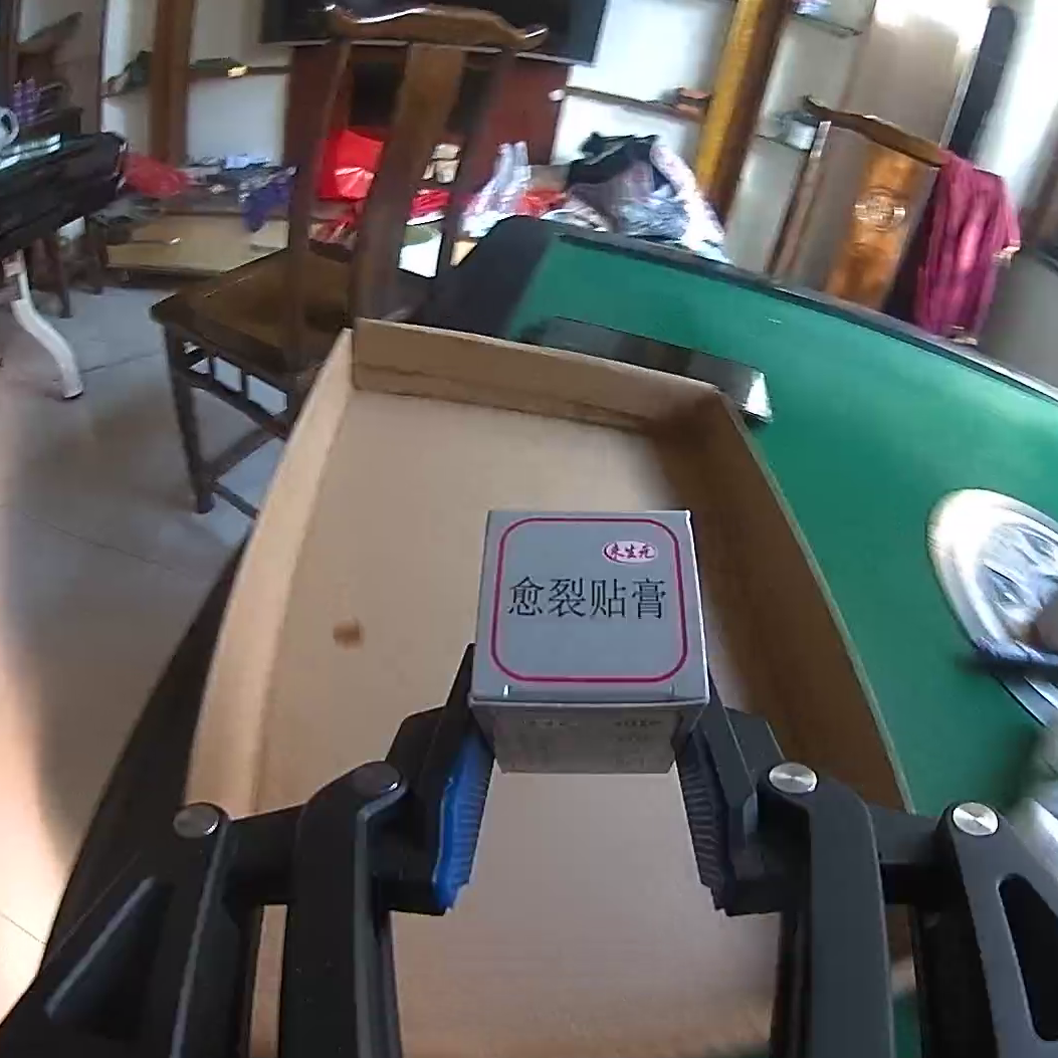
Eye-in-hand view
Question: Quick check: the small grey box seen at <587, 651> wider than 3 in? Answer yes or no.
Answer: no

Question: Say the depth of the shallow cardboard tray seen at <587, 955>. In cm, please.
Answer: around 13.7 cm

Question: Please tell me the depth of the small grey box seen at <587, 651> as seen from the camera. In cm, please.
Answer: around 8.7 cm

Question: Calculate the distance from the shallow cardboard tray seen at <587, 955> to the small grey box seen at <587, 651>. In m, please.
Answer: around 0.116 m

